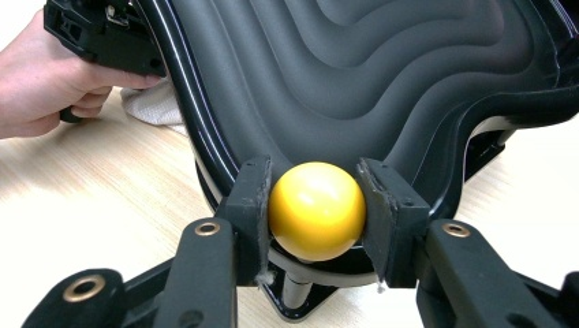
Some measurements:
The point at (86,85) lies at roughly 8.8 in from the camera.
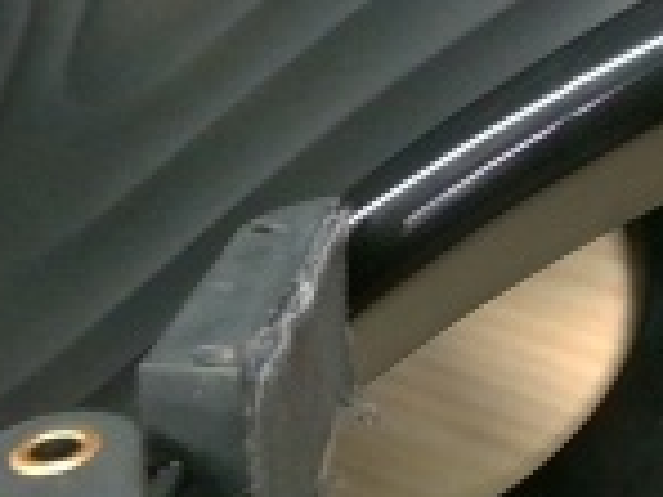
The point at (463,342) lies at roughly 11.2 in from the camera.
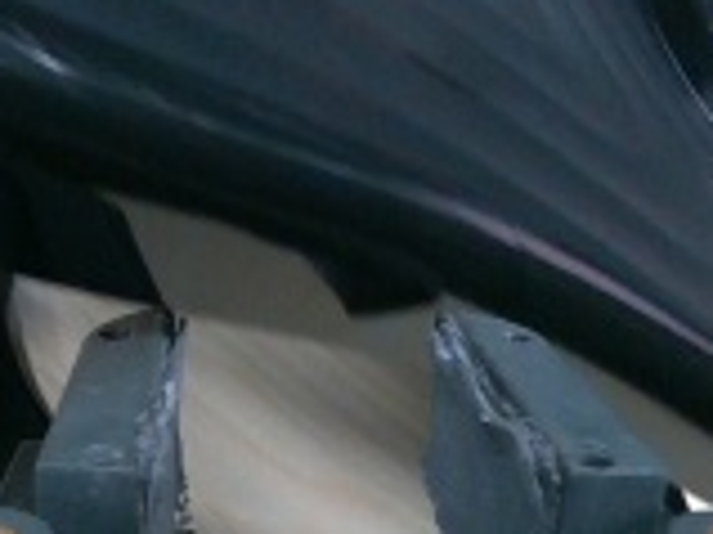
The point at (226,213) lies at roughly 3.8 in from the camera.
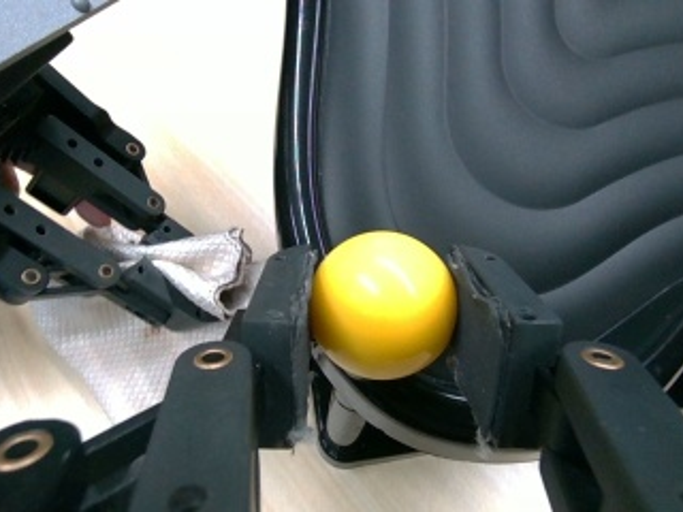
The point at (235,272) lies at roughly 6.8 in from the camera.
